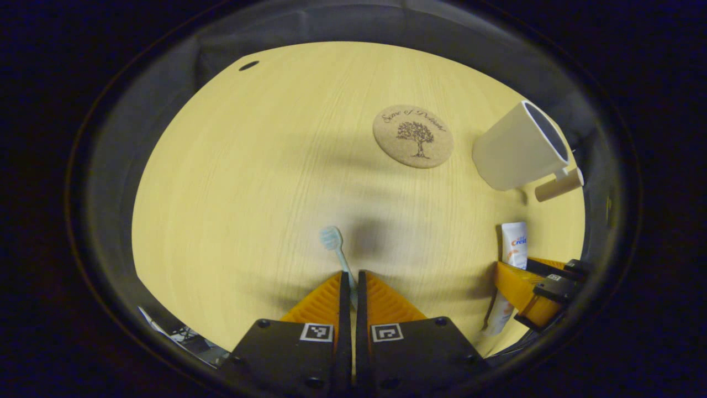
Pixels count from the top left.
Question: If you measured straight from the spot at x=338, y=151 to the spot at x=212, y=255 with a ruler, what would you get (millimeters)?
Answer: 191 mm

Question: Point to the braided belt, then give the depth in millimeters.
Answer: I can't see the braided belt here.

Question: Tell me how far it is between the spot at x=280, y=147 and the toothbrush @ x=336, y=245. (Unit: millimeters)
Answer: 130 mm

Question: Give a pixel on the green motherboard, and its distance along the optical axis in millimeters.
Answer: No green motherboard in view, so I can't say.

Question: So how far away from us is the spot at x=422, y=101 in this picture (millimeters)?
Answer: 187 mm

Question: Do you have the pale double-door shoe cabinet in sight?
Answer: no

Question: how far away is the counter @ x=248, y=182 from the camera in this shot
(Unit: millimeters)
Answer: 163 mm

